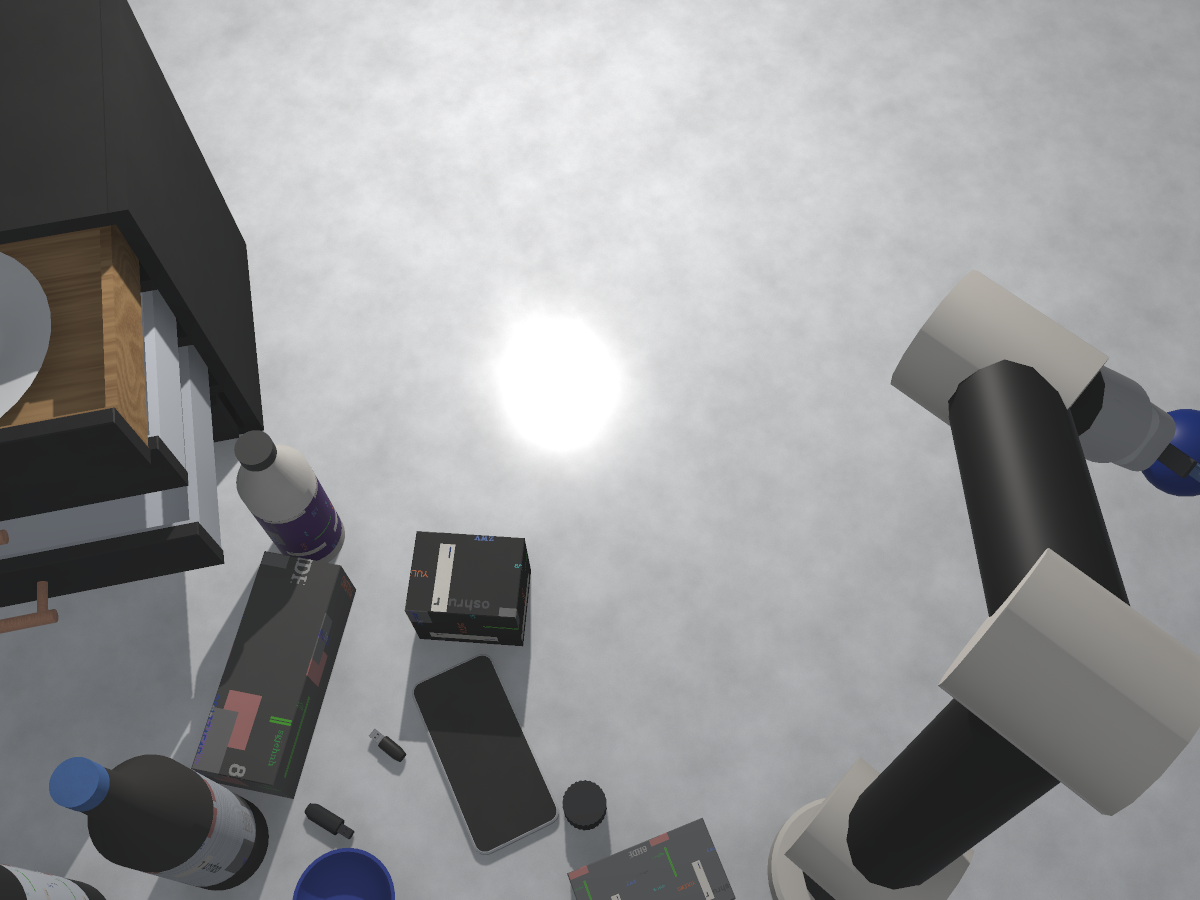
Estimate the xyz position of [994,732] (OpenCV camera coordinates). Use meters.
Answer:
(0.199, 0.142, 0.595)

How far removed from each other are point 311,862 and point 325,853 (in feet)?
0.112

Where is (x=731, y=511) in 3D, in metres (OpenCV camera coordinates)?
(0.123, 0.058, 1.109)

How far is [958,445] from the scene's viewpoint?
0.689 meters

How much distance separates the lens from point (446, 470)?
44.52 inches

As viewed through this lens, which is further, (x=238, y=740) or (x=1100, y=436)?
(x=238, y=740)

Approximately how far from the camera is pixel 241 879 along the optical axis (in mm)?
964

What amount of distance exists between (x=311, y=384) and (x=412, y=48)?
442mm

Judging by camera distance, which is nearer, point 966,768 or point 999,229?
point 966,768

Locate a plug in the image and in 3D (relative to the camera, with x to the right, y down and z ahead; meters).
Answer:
[388, 746], at (-0.180, 0.253, 1.008)

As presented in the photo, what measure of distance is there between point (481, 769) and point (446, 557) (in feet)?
0.599

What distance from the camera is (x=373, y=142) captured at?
129.9cm

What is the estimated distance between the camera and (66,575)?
943 mm

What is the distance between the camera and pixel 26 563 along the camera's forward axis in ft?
3.010

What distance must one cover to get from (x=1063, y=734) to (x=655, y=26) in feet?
3.413

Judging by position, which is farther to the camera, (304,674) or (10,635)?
(10,635)

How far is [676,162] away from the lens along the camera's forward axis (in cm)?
128.3

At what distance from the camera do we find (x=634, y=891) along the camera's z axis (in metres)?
0.899
